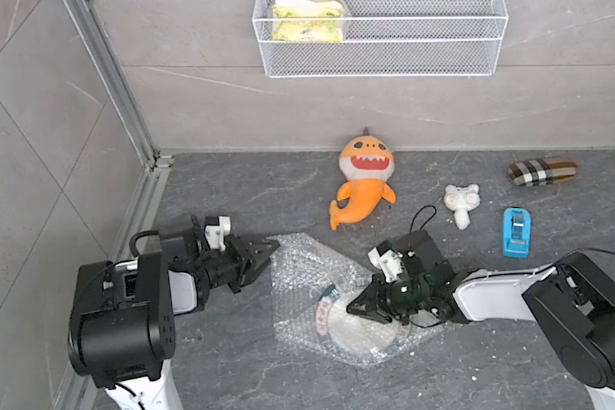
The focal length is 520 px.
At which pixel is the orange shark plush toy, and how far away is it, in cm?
(366, 160), 110.1 cm
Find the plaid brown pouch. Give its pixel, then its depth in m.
(541, 171), 1.143 m
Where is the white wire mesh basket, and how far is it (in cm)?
(303, 30), 88.2 cm
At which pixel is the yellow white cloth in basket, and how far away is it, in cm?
(301, 16), 88.8 cm
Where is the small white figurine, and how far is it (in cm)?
(462, 201), 109.3 cm
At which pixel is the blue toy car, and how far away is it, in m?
(518, 229), 1.034 m
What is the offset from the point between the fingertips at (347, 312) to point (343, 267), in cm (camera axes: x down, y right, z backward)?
-8.0, -0.9, -1.7
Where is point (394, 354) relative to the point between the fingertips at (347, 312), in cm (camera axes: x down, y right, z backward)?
6.0, 8.3, 5.5
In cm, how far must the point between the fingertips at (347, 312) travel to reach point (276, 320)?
13.1
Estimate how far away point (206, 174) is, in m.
1.191
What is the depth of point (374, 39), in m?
0.894
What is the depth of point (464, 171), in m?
1.198
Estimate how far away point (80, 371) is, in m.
0.530
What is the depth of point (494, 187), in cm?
116.3
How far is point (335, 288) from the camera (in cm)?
95.9
